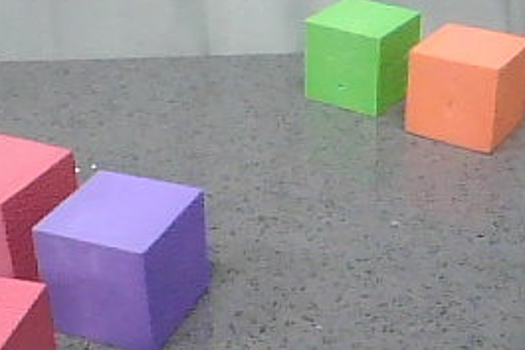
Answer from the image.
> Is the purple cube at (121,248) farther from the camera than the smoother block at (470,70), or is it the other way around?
smoother block
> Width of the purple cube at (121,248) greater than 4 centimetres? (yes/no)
Yes.
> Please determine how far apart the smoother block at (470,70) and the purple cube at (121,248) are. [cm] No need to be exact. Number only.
27
